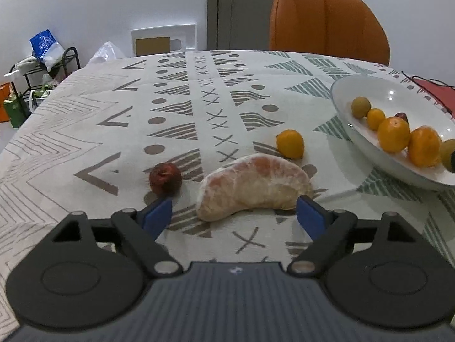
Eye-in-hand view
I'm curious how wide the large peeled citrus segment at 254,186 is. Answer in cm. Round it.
4 cm
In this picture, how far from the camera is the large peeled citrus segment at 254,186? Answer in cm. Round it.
16 cm
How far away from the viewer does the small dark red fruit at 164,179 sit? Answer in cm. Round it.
16 cm
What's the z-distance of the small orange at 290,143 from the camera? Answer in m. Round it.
0.20 m
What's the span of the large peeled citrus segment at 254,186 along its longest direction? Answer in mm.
82 mm
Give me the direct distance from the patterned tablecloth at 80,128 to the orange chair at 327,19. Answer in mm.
744 mm
